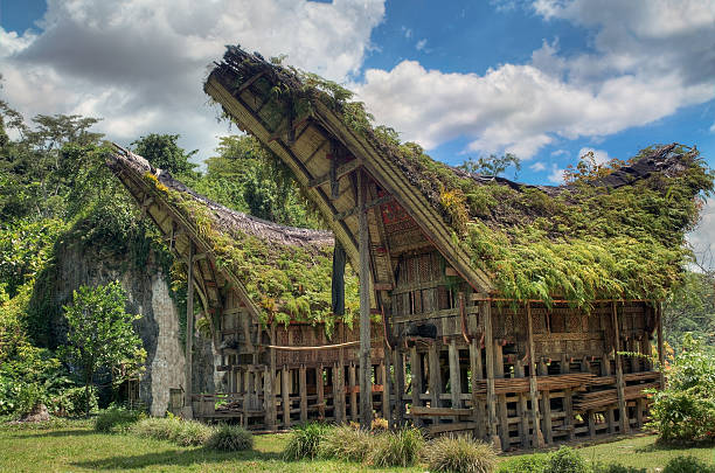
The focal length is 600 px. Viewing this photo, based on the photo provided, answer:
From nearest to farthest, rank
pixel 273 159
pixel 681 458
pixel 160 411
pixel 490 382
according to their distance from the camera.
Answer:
pixel 681 458
pixel 490 382
pixel 273 159
pixel 160 411

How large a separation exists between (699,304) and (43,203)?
134 feet

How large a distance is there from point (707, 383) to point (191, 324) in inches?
598

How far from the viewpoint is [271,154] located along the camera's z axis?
623 inches

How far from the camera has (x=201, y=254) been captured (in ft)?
66.9

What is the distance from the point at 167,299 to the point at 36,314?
22.3 feet

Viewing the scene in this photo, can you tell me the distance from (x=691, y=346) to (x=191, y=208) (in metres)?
14.8

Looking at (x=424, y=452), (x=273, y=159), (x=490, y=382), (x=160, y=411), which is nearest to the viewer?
(x=424, y=452)

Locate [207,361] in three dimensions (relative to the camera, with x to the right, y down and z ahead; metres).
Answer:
(-7.68, 6.40, 30.83)

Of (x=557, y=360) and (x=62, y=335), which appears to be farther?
(x=62, y=335)

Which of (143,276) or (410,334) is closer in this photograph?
(410,334)

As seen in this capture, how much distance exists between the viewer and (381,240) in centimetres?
1585

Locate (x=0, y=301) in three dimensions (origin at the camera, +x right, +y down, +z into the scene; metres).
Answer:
(-13.16, 2.41, 22.20)

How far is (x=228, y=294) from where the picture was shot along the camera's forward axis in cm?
2198

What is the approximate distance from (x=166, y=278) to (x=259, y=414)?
14064 mm

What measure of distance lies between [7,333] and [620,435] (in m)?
24.6

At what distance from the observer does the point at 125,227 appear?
3231 centimetres

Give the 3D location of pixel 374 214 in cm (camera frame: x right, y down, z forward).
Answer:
(44, -58, 1577)

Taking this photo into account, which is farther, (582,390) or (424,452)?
(582,390)

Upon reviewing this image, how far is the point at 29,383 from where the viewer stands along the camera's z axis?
77.6 feet

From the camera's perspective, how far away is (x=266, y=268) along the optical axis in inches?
820

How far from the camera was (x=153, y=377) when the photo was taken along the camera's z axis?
3073cm

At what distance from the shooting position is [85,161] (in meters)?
33.0
